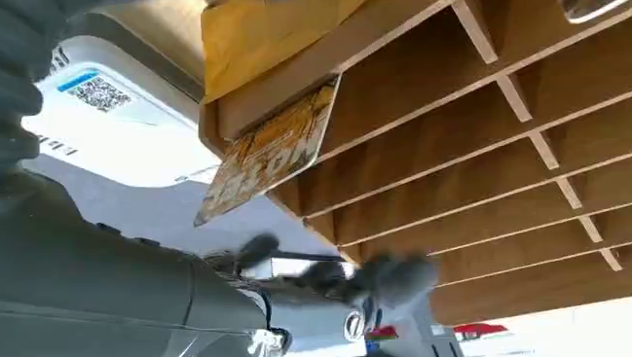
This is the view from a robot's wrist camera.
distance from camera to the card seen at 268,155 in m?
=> 0.128
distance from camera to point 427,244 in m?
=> 0.192
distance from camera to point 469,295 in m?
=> 0.224
